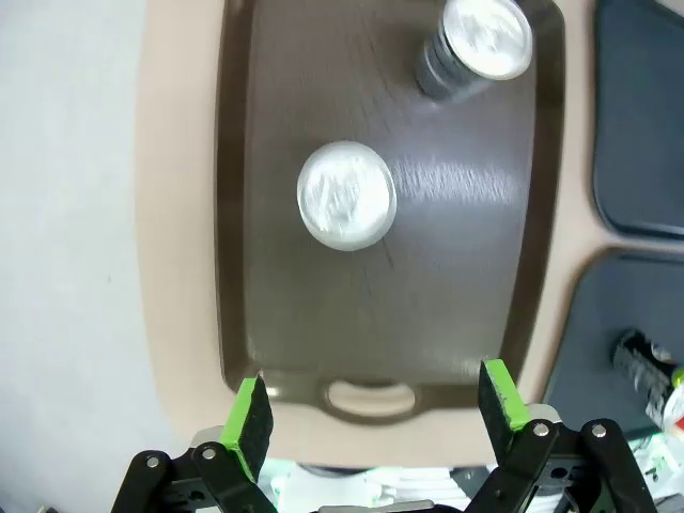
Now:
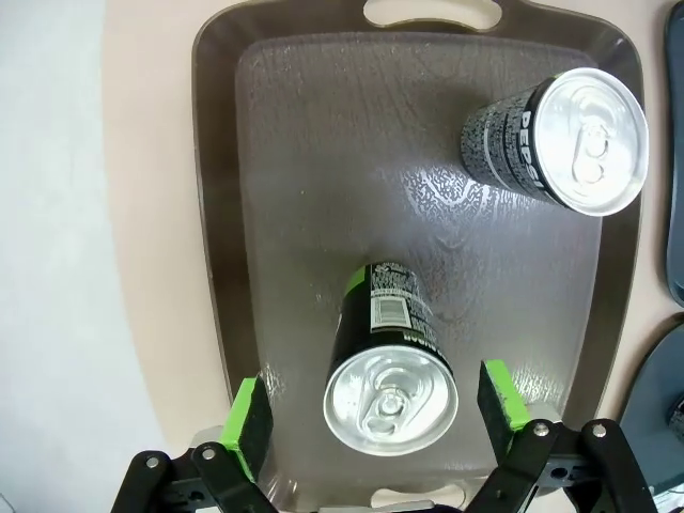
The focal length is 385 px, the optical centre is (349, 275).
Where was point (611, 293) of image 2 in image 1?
[543, 203]
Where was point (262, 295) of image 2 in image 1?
[253, 177]
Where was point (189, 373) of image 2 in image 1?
[180, 250]
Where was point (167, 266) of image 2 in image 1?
[178, 152]
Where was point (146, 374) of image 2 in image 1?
[141, 253]
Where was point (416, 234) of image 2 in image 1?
[379, 136]
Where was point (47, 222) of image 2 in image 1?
[78, 117]
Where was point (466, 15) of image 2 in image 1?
out of view
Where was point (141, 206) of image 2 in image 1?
[165, 103]
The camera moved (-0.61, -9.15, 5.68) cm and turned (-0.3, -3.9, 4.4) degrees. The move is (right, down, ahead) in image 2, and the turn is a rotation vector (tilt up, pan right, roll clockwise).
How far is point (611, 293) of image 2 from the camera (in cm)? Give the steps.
In image 1: (543, 203)
Lens distortion: too large to triangulate
Depth ≈ 23.6 cm
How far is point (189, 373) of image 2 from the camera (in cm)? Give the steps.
In image 1: (180, 250)
Lens distortion: too large to triangulate
Depth ≈ 28.4 cm
